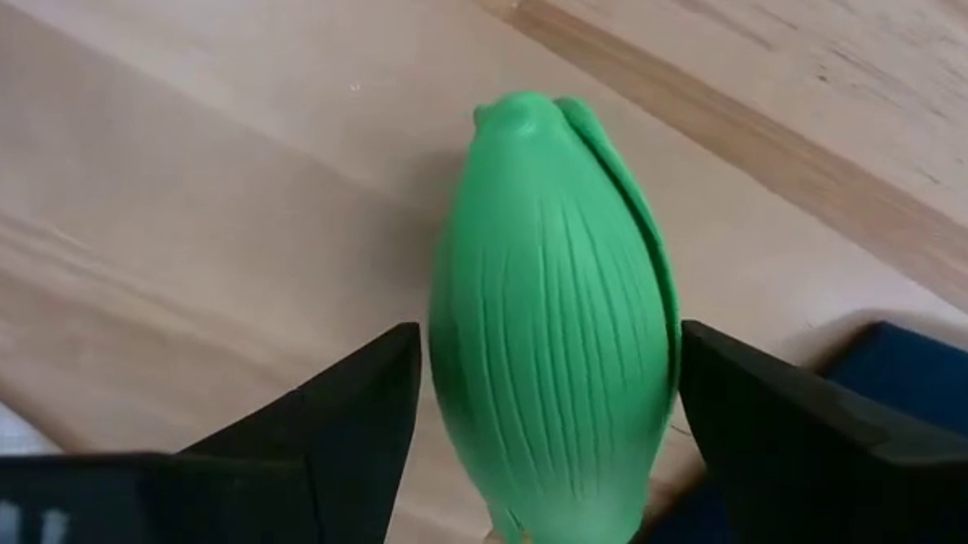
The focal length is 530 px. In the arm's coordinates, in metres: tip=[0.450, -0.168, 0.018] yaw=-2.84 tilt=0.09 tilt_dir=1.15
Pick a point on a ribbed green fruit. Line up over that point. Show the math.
Ribbed green fruit: at (556, 324)
Going straight down, the gripper lands at: (554, 343)
Gap right in the image ≈ -0.001 m
Gap up in the image ≈ 0.016 m
Image right, in the arm's axes = (cos(yaw), sin(yaw)) = (cos(-2.84), sin(-2.84)) = (-0.955, -0.297)
Image up, in the arm's axes = (-sin(yaw), cos(yaw)) = (0.297, -0.955)
Move = gap right × image right + gap up × image up = -0.001 × (-0.955, -0.297) + 0.016 × (0.297, -0.955) = (0.006, -0.015) m
Goal = tip + move = (0.450, -0.168) + (0.006, -0.015) = (0.456, -0.183) m
Length of the move = √(0.006² + (-0.015)²) = 0.016 m
Lined up already (within 0.02 m)? 0.016 < 0.02, so yes
